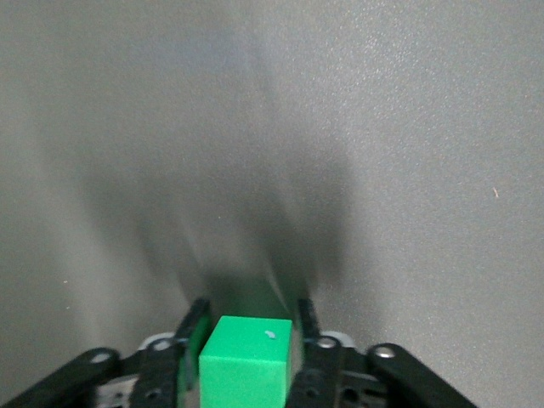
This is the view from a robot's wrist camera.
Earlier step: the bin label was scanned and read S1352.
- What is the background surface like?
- Plain, grey and slightly shiny
- What is the distance between the camera and point (376, 114)?
- ~5.4 inches
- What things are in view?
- A green block and black gripper fingers
- What is the distance between the camera and point (337, 196)?
- ~5.7 inches
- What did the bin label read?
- S1352
- Could you estimate how far the green cube at (248, 359) is from the camera?
- ~4.9 inches
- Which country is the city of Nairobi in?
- Kenya
- For this image, determine the depth of point (91, 65).
- ~5.7 inches
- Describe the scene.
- A black gripper with metal screws reaches in from the bottom edge, with a bright green block between its fingers. Behind it is a plain grey surface with soft shadows, faint reflections and a few tiny light specks.
